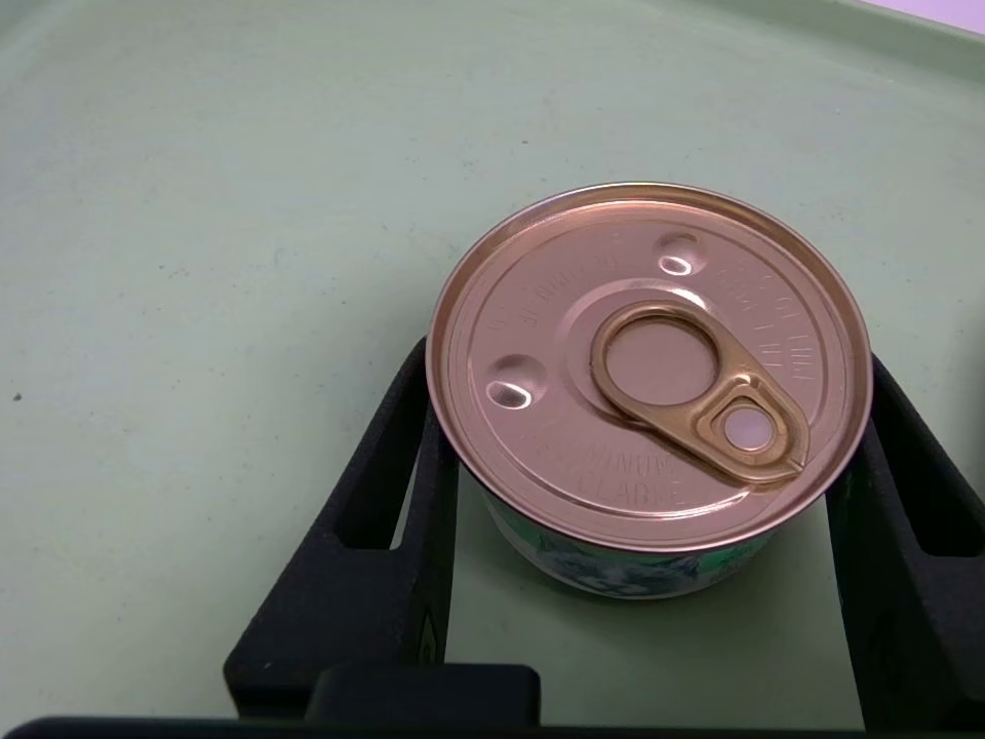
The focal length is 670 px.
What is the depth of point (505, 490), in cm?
9.2
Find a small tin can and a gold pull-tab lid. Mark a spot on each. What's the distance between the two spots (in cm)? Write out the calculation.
Small tin can: at (648, 347), depth ≈ 10.3 cm
Gold pull-tab lid: at (740, 427), depth ≈ 9.5 cm
Gap in the image plane ≈ 1.7 cm
Depth gap = 10.3 - 9.5 = 0.8 cm
Total distance = sqrt(gap in the image plane^2 + depth gap^2) = sqrt(1.7^2 + 0.8^2) = 1.9 cm
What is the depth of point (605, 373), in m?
0.099
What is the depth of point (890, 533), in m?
0.084
